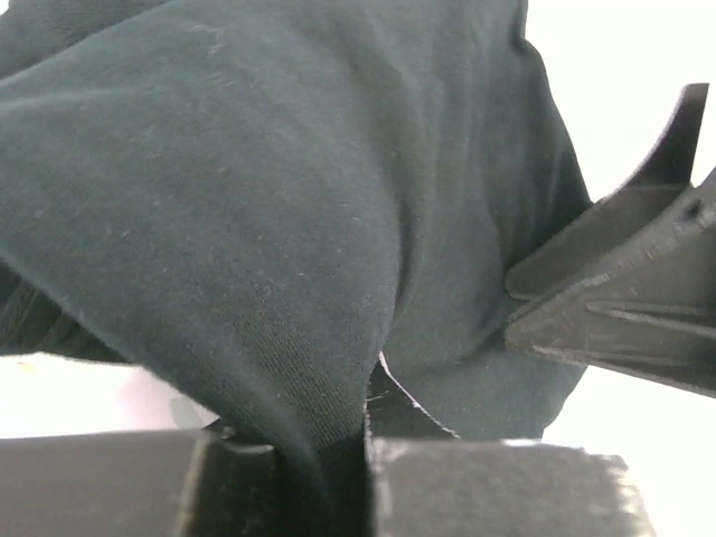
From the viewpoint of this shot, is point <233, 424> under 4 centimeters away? No.
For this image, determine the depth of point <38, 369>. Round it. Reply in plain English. About 10 centimeters from the camera.
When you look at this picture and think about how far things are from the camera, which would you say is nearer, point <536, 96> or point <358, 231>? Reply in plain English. It's point <358, 231>.
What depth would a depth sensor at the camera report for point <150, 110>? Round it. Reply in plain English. Looks like 10 centimeters.
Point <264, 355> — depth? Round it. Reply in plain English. Approximately 8 centimeters.
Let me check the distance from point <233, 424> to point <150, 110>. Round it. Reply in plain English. The distance is about 7 centimeters.
